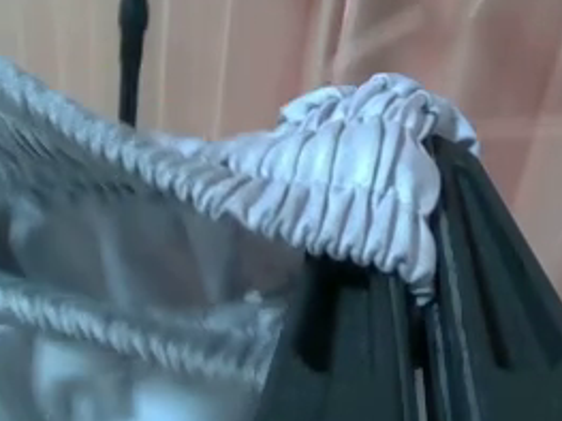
(1) How far away from the viewer does the surface at (548, 54) sit, in metres? Tell me briefly.
Solution: Roughly 0.718 meters.
(2) camera to the surface at (90, 28) distance pls
Measure in metres. Tell me briefly.
Solution: Looks like 1.109 meters.
(3) Now find how far the surface at (90, 28) is from the surface at (445, 58). Measure in metres. Tell me briefly.
Solution: About 0.596 meters, straight-line.
(4) Which is nearer in depth, the surface at (266, 101) or the surface at (387, 11)? Answer in a sentence.
Solution: Pretty sure it's the surface at (387, 11).
(5) Has the surface at (449, 71) got more than 2 meters of space between it and the camera?
Solution: No
